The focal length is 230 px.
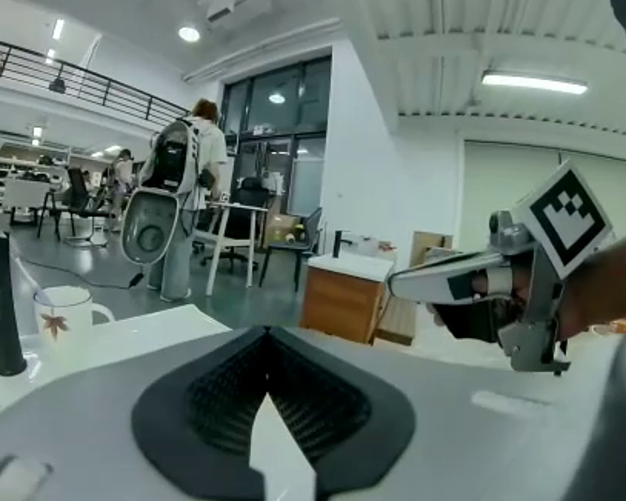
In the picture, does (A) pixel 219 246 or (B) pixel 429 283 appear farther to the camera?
(A) pixel 219 246

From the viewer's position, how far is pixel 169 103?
468.2cm

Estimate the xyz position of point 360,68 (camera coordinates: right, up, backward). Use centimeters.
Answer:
(104.1, 333.4, -363.0)

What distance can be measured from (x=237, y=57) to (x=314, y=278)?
19.607 ft

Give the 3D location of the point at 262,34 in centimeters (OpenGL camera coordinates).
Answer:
(-95.0, 501.1, -397.3)

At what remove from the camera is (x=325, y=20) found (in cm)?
339.2

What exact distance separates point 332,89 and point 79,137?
5.66 m

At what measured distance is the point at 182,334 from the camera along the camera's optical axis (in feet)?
1.17

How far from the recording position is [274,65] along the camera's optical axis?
447.6 centimetres

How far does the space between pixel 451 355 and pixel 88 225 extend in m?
5.06

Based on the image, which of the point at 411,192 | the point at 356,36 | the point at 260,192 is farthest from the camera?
the point at 411,192

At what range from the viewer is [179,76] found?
4781mm

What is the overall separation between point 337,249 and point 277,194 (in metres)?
3.68

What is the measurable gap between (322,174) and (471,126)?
2781 mm

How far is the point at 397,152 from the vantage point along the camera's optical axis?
3.65 metres

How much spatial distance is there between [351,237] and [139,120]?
553.0cm

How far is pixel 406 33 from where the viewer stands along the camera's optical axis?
5.352 ft

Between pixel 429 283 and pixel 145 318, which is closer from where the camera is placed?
pixel 429 283

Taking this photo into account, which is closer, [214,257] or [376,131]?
[214,257]

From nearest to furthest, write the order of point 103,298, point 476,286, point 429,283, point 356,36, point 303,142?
point 476,286, point 429,283, point 103,298, point 356,36, point 303,142

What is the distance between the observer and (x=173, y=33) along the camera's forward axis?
351.3cm

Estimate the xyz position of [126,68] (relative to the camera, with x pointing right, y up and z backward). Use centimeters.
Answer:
(-437.0, 442.8, -344.7)

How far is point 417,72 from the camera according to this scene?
2261 millimetres
